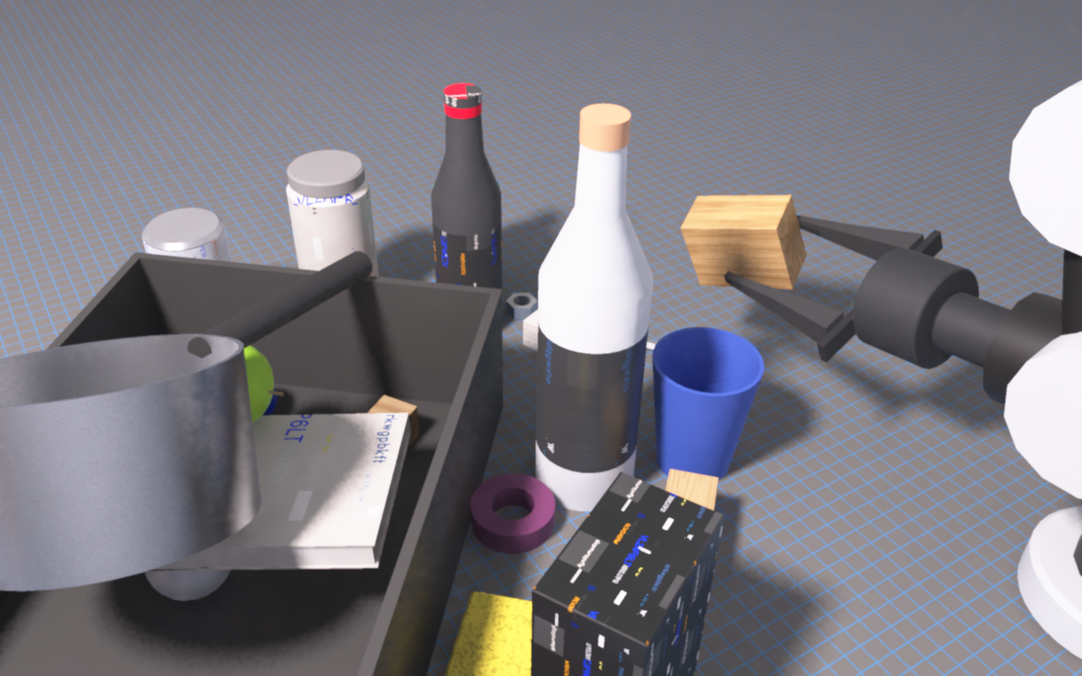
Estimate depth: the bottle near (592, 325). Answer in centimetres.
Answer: 62.9 centimetres
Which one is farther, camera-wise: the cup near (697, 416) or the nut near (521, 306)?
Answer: the nut
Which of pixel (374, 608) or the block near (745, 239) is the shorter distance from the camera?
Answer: pixel (374, 608)
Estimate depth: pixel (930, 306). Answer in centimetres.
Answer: 64.5 centimetres
